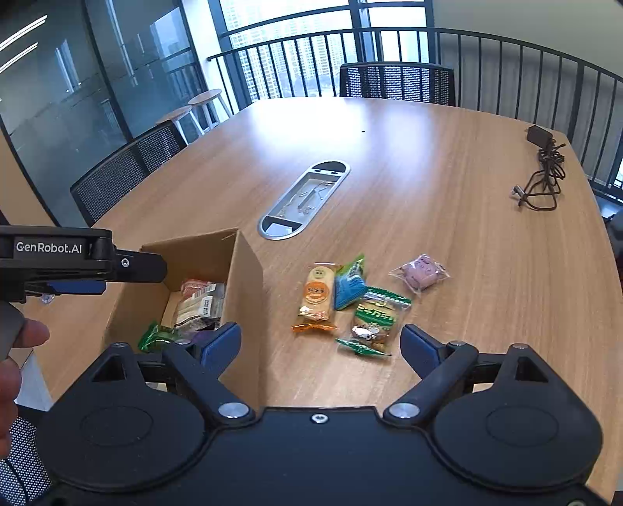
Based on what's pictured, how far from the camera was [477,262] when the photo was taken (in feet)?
1.19

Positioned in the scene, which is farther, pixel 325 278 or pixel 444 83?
pixel 444 83

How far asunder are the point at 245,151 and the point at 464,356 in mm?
767

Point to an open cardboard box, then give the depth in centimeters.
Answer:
(245, 280), 31.3 centimeters

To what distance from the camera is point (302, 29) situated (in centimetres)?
163.1

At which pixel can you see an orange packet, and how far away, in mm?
(316, 297), 341 mm

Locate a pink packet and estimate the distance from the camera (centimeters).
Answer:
[419, 270], 34.1 centimeters

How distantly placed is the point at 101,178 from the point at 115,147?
1.28 m

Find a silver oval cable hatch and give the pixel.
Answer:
(303, 198)

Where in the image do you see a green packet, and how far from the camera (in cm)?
(376, 321), 30.9 cm

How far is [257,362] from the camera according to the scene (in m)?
0.29

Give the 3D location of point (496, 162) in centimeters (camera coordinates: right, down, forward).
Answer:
(38.3, -20.6, 52.3)

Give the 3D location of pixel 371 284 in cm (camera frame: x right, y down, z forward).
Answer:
(6.7, 3.5, 37.2)

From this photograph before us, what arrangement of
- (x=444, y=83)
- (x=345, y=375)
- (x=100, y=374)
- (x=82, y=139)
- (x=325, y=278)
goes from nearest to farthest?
(x=100, y=374) → (x=345, y=375) → (x=325, y=278) → (x=444, y=83) → (x=82, y=139)

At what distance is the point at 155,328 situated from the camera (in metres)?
0.33

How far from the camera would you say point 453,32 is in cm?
107.6

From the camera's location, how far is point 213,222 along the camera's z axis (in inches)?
20.83

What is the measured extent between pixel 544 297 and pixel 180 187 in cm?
78.4

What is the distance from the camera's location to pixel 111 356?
70 mm

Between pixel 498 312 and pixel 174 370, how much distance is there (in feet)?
1.16

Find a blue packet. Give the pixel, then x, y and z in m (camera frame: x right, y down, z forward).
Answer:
(349,284), at (0.035, 0.031, 0.341)

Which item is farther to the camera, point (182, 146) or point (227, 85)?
point (227, 85)

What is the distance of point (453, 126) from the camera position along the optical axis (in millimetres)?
663
